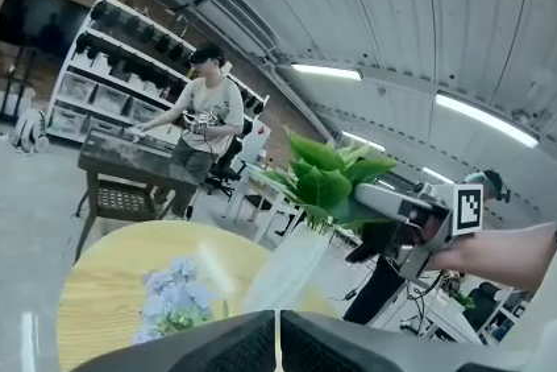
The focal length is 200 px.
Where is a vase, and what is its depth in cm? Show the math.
Position in the image: (279, 282)
Edge pixels: (267, 262), (308, 281)
Size in the image = √((308 - 267)² + (281 - 262)²) = 45 px
Real size ≈ 6.2 cm
Distance from the camera = focal length · real size / size in the image = 200 · 6.2 / 45 = 27.6 cm
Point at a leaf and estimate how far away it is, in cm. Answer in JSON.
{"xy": [315, 153], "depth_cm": 22.3}
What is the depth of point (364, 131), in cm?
434.9
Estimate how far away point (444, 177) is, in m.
3.458
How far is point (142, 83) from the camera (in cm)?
207.5
